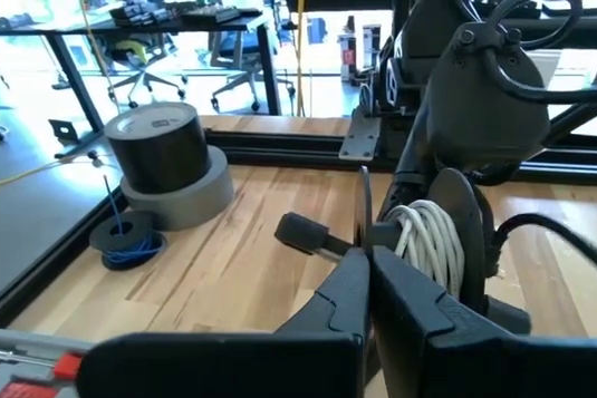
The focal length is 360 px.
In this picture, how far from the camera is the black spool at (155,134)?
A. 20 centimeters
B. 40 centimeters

B.

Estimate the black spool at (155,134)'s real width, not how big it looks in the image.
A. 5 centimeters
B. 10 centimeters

B.

